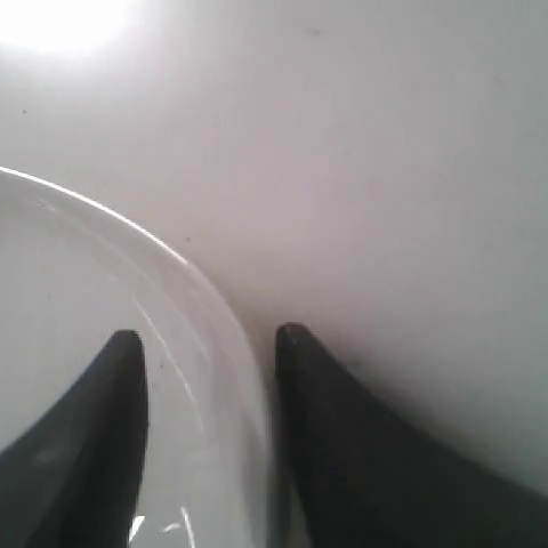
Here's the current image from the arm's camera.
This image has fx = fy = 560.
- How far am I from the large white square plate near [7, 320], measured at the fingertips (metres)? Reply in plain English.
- Close to 0.080 meters.
